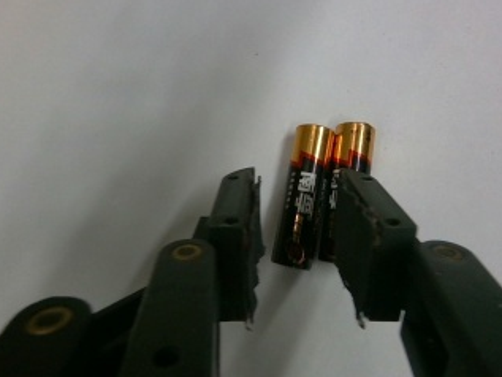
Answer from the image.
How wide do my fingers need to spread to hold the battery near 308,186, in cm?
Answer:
Roughly 1.3 centimeters.
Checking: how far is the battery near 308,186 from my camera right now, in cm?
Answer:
Somewhere near 11.6 centimeters.
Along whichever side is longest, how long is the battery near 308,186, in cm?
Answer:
close to 4.9 centimeters
